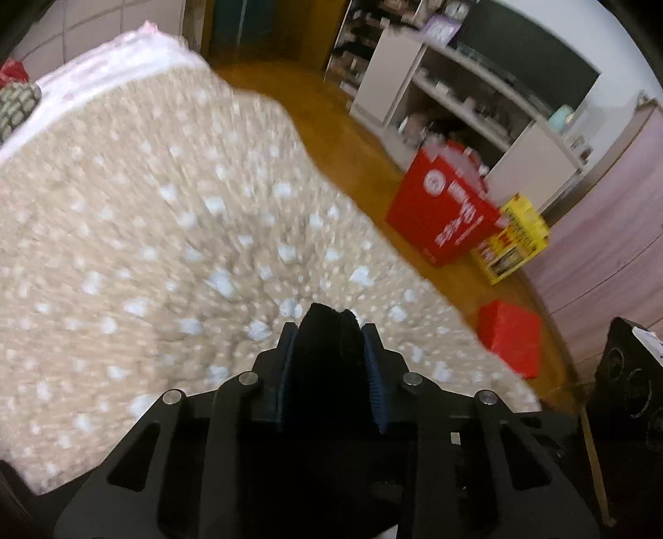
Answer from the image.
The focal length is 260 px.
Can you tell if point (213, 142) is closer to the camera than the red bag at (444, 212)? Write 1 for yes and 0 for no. 1
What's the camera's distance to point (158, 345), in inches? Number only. 4.9
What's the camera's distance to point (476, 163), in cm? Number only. 100.5
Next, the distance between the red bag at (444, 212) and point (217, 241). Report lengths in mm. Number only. 933
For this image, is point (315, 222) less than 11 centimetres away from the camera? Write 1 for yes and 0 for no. 0
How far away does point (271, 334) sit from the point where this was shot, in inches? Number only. 6.0
